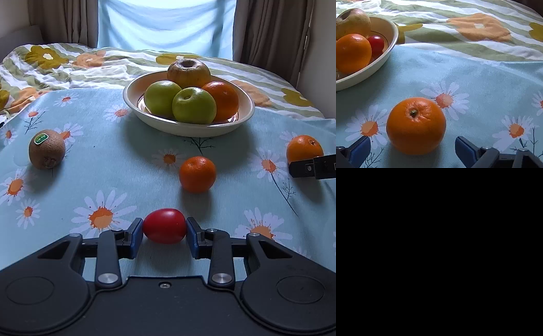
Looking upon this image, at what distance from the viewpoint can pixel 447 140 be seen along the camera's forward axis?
173 mm

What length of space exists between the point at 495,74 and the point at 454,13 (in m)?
0.63

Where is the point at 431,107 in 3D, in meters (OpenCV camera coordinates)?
(-0.007, 0.021, 0.151)

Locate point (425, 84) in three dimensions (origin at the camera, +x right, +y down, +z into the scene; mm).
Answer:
(-18, 1, 224)

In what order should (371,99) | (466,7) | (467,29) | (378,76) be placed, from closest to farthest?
(371,99) → (378,76) → (467,29) → (466,7)

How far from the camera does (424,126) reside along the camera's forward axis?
5.40 inches

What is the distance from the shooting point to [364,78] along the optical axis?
20.9cm

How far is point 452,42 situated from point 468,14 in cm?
28.1

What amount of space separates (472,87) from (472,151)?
0.422ft

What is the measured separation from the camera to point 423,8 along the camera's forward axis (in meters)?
0.81

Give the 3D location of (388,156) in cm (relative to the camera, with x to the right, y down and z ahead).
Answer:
(-5.1, 7.4, 15.6)

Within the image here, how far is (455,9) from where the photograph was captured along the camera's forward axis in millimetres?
814

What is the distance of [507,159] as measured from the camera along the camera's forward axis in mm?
84

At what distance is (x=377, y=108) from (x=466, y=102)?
0.11m

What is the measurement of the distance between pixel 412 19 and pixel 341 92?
1.999 ft

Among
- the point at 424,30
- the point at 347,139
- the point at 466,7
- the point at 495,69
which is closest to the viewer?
the point at 347,139

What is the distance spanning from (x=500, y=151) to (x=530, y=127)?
0.06m

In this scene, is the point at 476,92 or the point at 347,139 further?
the point at 476,92

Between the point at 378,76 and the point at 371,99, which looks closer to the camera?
the point at 371,99

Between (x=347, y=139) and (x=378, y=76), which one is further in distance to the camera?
(x=378, y=76)

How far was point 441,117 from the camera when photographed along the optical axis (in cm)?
15.0

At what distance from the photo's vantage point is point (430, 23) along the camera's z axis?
713 millimetres

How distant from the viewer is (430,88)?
22.0 cm
